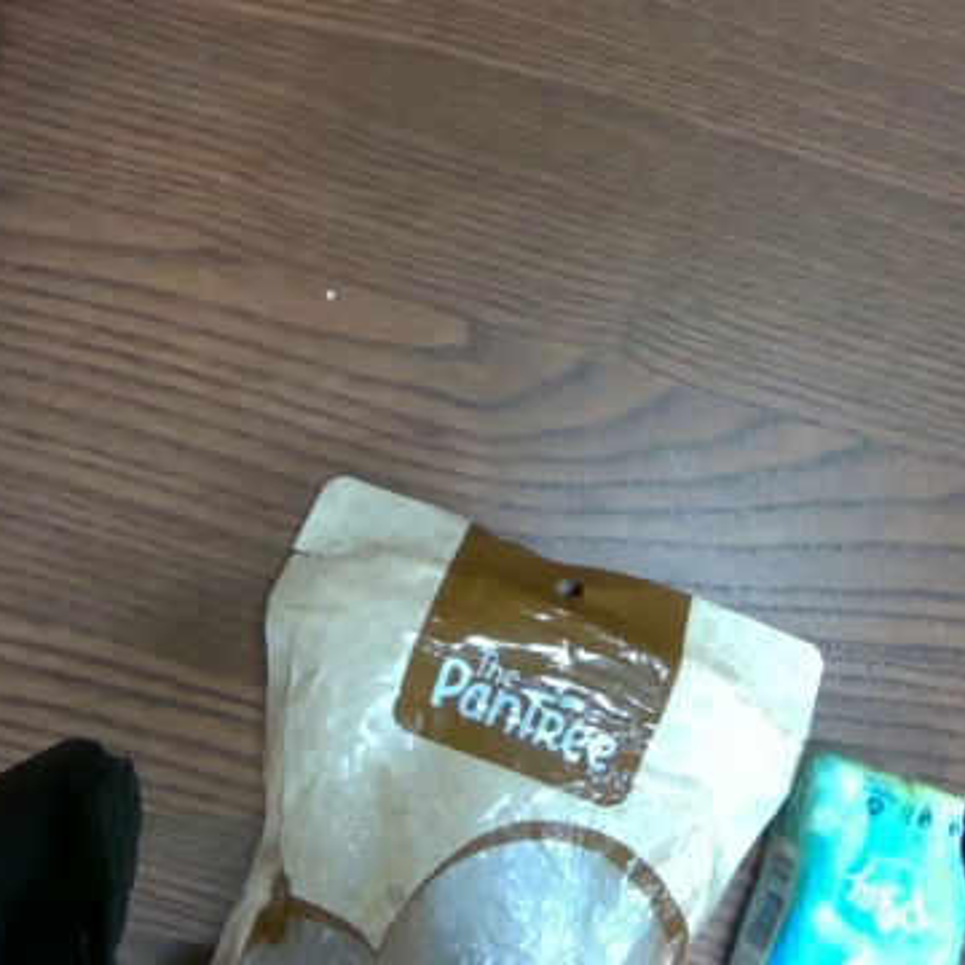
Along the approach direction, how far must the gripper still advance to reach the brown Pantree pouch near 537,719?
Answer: It's 0.108 metres.
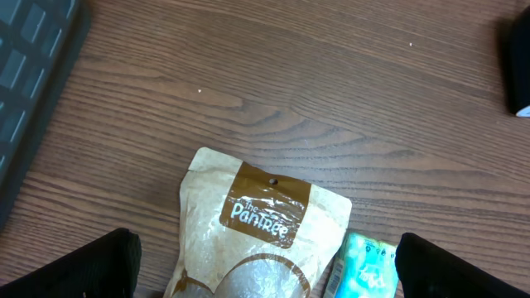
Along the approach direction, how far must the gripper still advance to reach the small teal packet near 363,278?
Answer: It's 0.086 metres.
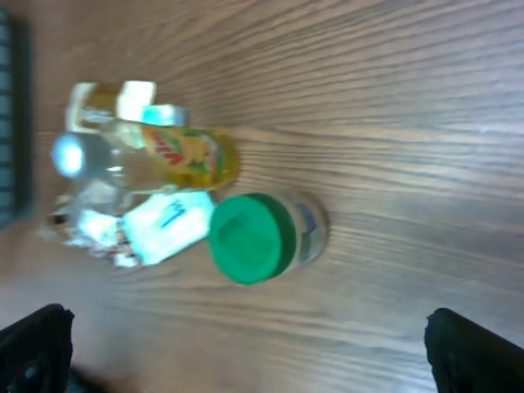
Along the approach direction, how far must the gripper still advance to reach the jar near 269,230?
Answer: It's 0.140 metres.
